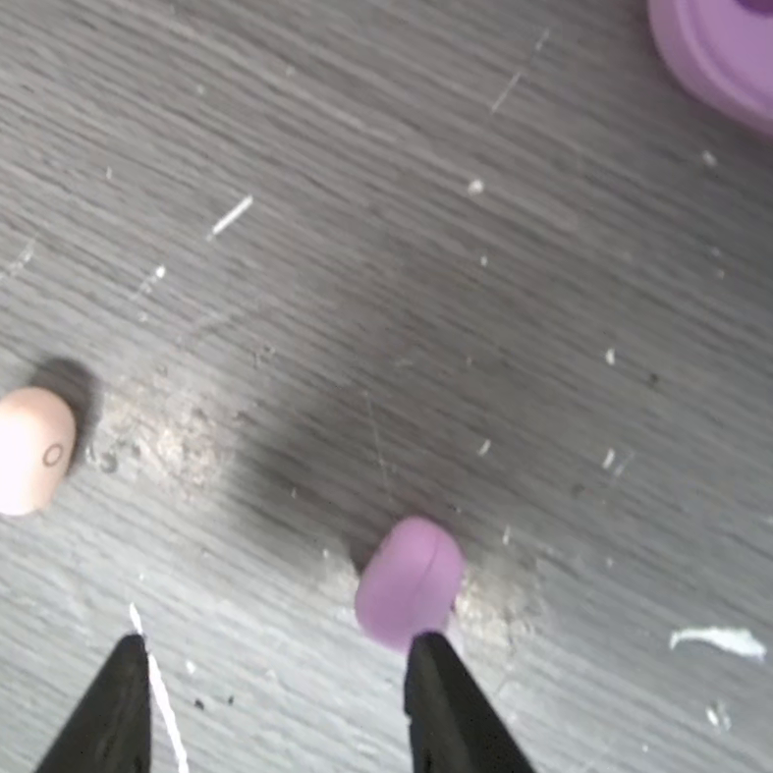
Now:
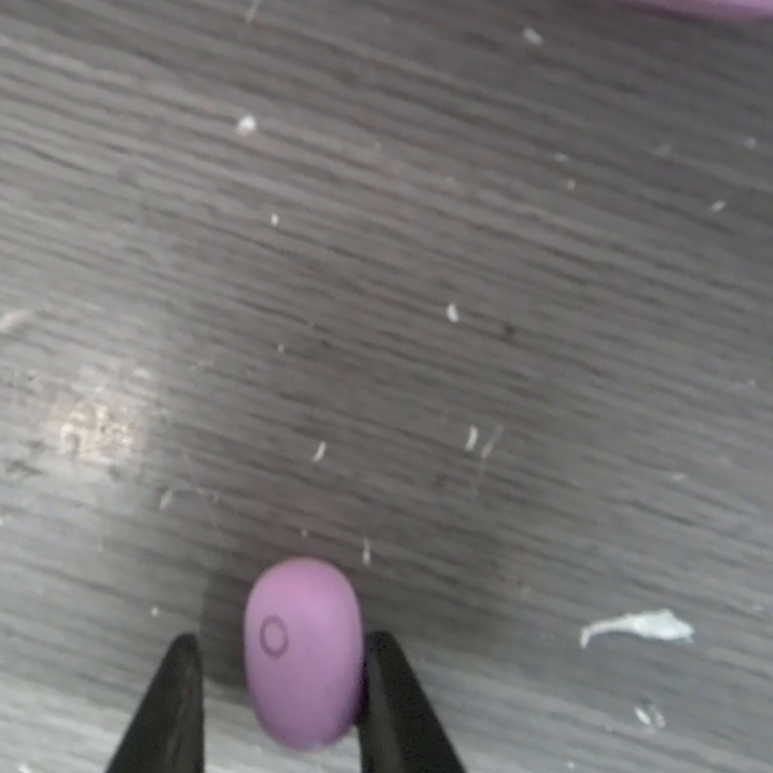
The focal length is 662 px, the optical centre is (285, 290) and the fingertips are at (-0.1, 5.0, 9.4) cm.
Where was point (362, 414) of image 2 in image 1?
[523, 424]
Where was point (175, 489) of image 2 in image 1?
[362, 457]
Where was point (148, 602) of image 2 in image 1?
[322, 545]
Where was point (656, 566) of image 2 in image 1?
[743, 591]
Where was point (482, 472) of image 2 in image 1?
[612, 488]
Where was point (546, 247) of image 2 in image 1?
[694, 318]
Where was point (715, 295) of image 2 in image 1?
out of view
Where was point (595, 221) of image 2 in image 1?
[736, 305]
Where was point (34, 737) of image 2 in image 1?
[205, 639]
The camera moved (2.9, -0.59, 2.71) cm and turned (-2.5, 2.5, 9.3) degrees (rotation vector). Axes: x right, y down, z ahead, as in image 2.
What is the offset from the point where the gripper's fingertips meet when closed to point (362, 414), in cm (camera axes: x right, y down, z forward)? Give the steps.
Same point in image 1: (523, 424)
Lens distortion: small
Corrected for the turn = (523, 424) rotated by (2.5, -2.5, -9.3) degrees = (505, 356)
Disparity in x = 505 - 362 = 143 px
Pixels from centre = 505 - 285 = 220 px
Depth = (focal length * move right - pixels from centre * move ahead) / disparity = (662 * 2.9 - 220 * 2.71) / 143 = (1919.8 - 596.2) / 143 = 1323.6 / 143 = 9.3 cm
Right of the camera = (x - centre x) * depth / focal length = (362 - 285) * 9.3 / 662 = 1.1 cm
Down from the camera = (y - centre y) * depth / focal length = (414 - 290) * 9.3 / 662 = 1.7 cm
From the fingertips = (right, down, depth) - fingertips = (1.1, 1.7, 9.3) - (-0.1, 5.0, 9.4) = (1.2, -3.3, -0.1) cm
Would the fingertips close on that exact spot? no
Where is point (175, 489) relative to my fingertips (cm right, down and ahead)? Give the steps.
Same point in image 1: (362, 457)
Lens distortion: small
Corrected for the turn = (362, 457) rotated by (2.5, -2.5, -9.3) degrees = (356, 414)
Disparity in x = 356 - 175 = 181 px
Pixels from centre = 356 - 285 = 71 px
Depth = (focal length * move right - pixels from centre * move ahead) / disparity = (662 * 2.9 - 71 * 2.71) / 181 = (1919.8 - 192.41) / 181 = 1727.39 / 181 = 9.5 cm
Right of the camera ~ -1.6 cm
Down from the camera ~ 2.7 cm
From the fingertips = (right, down, depth) - fingertips = (-1.6, 2.7, 9.5) - (-0.1, 5.0, 9.4) = (-1.5, -2.3, 0.1) cm
Would the fingertips close on that exact spot? no
